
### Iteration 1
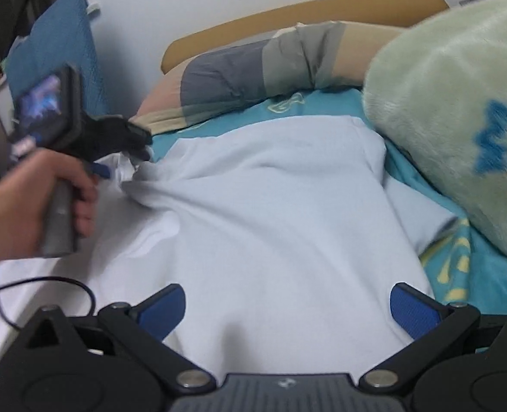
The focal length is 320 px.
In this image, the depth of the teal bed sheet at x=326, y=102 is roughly 470 mm.

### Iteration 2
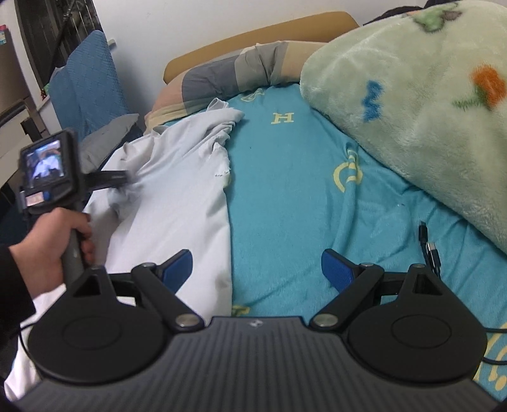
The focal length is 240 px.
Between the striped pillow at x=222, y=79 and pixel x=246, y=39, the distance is 362 mm.
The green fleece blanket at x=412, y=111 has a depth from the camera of 189 mm.
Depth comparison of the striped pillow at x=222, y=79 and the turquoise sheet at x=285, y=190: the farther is the striped pillow.
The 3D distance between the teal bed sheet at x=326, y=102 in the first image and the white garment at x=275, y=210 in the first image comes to 299 mm.
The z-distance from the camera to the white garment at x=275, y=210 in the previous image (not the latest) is 240 mm.
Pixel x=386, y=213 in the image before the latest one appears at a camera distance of 190 mm.
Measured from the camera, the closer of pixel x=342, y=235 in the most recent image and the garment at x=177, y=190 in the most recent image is pixel x=342, y=235 in the most recent image.
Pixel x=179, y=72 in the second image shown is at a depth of 814 mm.
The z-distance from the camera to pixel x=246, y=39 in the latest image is 768 mm.
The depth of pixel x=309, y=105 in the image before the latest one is 475 mm.
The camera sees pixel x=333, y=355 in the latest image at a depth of 43 mm.
